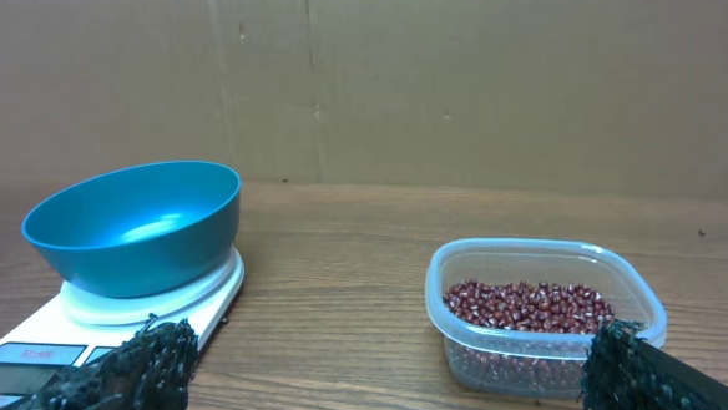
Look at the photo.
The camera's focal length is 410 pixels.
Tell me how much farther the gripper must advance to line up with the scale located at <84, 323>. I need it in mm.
175 mm
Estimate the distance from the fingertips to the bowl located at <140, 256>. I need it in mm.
278 mm
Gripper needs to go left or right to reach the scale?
left
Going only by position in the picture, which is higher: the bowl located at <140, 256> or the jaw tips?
the bowl located at <140, 256>
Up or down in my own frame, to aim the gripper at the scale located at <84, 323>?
down
